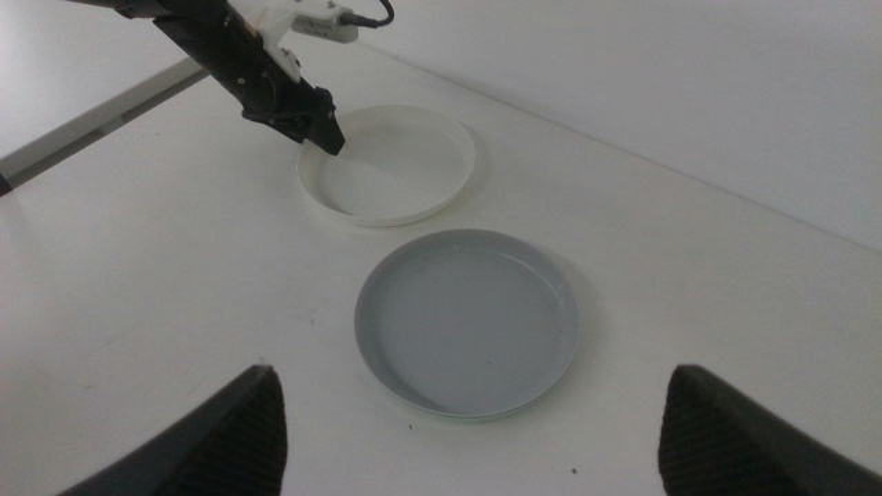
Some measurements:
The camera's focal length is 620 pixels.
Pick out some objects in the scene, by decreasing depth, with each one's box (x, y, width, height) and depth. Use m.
white plate: [298, 106, 177, 120]; 0.673 m
gray plate: [354, 230, 225, 187]; 0.525 m

